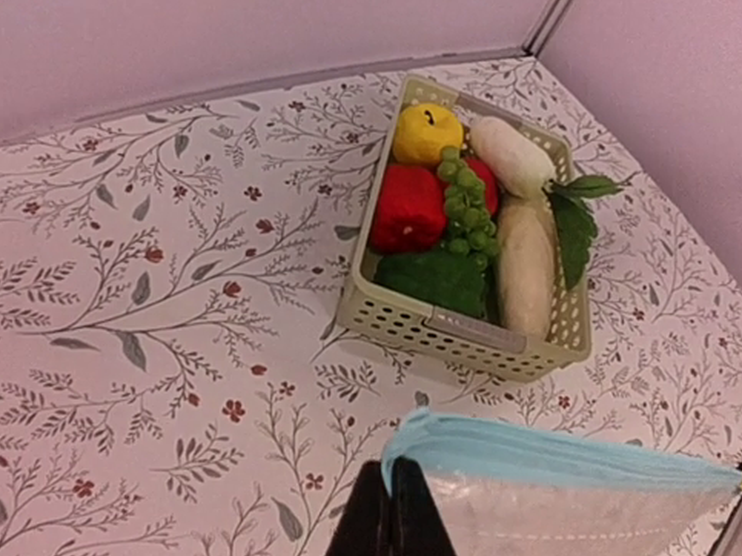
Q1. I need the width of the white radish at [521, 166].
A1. Approx. 4.9 centimetres.

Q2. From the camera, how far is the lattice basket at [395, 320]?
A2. Approx. 40.5 centimetres.

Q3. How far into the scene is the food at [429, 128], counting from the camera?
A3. Approx. 53.3 centimetres.

